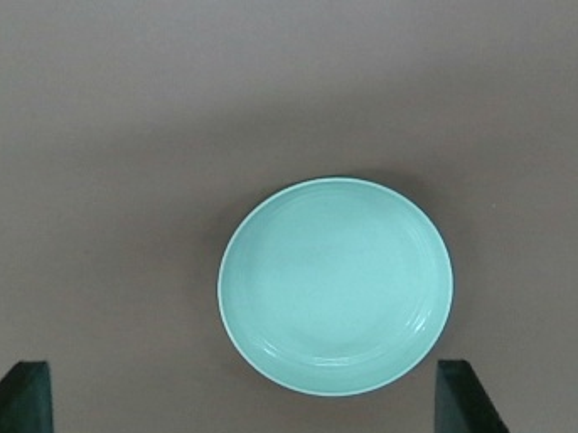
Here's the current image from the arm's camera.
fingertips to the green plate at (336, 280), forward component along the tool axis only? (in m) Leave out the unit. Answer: 0.396
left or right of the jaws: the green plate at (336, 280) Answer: right
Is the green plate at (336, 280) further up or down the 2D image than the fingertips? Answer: up
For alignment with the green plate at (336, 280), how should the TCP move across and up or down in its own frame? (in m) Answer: 0.053 to the right and 0.105 down
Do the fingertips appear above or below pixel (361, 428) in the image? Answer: above
